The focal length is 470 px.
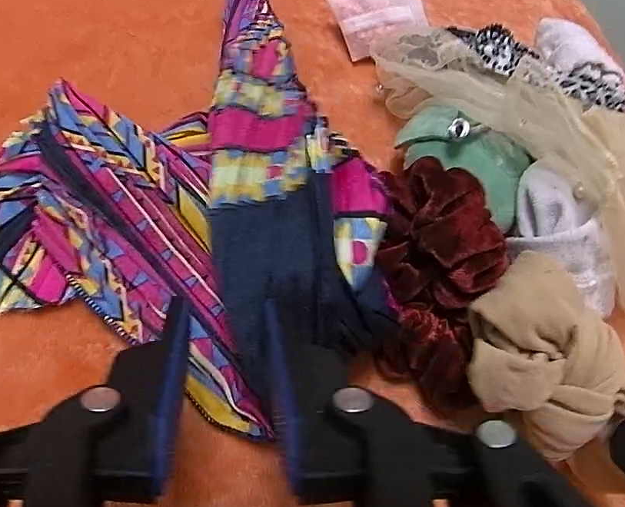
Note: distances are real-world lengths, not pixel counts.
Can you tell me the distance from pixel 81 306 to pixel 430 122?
0.485 ft

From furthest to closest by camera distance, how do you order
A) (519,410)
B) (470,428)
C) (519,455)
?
(470,428) > (519,410) > (519,455)

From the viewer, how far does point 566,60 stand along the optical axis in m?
0.220

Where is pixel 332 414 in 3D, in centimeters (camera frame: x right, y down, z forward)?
(0.4, 2.9, 8.2)

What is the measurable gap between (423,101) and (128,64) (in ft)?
0.436

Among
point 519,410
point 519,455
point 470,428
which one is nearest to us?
point 519,455

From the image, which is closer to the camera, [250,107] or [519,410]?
[519,410]

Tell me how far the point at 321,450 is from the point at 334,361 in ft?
0.081

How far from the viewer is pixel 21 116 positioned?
0.542ft

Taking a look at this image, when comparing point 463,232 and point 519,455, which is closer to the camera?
point 519,455

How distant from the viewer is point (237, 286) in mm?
142

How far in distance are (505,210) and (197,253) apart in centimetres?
11.4

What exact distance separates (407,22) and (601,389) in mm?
193

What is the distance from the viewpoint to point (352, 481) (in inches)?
2.86

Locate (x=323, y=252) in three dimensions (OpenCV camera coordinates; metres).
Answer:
(0.003, 0.000, 0.141)

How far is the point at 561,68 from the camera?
0.728 feet

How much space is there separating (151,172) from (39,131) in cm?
4.2

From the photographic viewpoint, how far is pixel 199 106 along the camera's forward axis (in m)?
0.192

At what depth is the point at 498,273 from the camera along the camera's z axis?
0.146m

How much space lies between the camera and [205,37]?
0.211 m

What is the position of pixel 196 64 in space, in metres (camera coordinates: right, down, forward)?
(-0.052, -0.087, 0.201)

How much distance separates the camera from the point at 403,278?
0.511ft

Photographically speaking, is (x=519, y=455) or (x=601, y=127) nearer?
(x=519, y=455)
